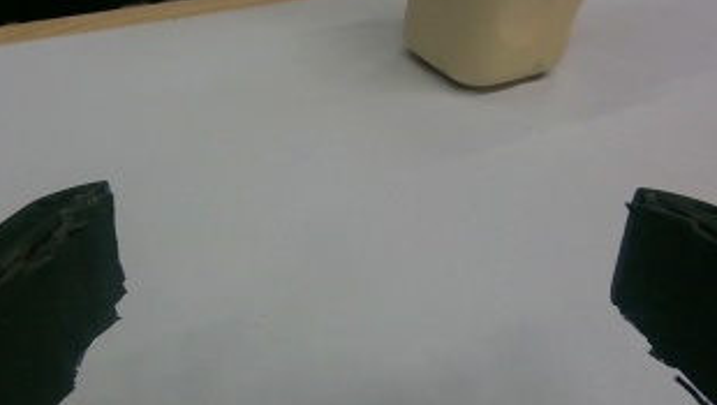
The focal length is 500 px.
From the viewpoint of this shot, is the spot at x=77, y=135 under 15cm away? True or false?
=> false
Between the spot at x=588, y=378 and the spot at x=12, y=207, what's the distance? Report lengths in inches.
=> 9.3in
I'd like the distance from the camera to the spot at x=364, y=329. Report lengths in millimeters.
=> 176mm
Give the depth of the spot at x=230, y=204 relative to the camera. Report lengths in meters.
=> 0.220m
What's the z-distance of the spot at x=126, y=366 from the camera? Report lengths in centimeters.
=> 15.9cm
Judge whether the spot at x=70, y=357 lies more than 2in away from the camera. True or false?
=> true
